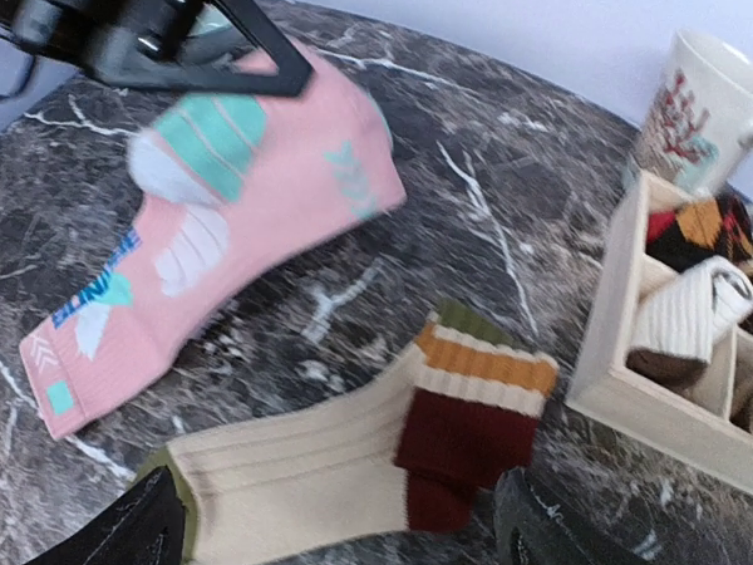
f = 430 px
To grasp the pink sock, the jaws have to slide left.
To grasp the compartmented wooden box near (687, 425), the jaws have to slide right.
The gripper's remaining advance to be level with the pink sock is one hundred twenty-two millimetres.
For the fingertips to be even with the compartmented wooden box, the arm must advance fifty-one millimetres.
